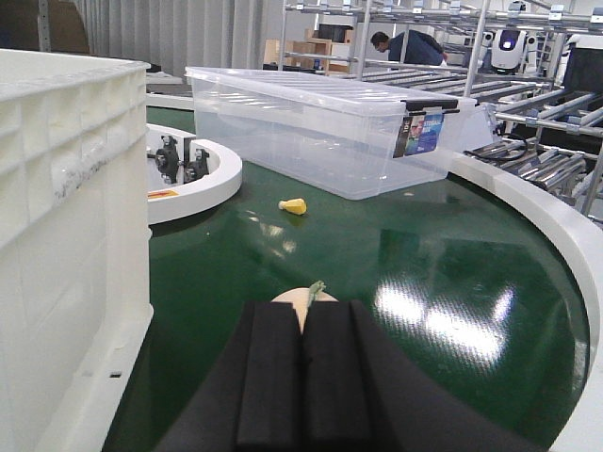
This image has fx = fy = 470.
Q: what depth is point (347, 429) at
Reply in plain English.
A: About 0.079m from the camera.
Q: How far is point (171, 147) to point (202, 318)? Reply in plain English.
A: roughly 0.655m
Q: How far back from the lens is point (171, 147)? Reply in plain English.
A: The depth is 1.020m.
Q: Estimate the distance that separates point (113, 221) and point (576, 344). Reply in plain English.
A: Around 0.450m.
Q: Depth of point (113, 221) from the viewer? Reply in plain English.
A: Somewhere near 0.332m.
Q: In terms of distance from the camera, by what margin does point (546, 261) exceed point (576, 344)? Reply in plain English.
A: About 0.191m further away.
Q: What's the camera depth reading for point (202, 318)? Reply in plain English.
A: 0.442m.
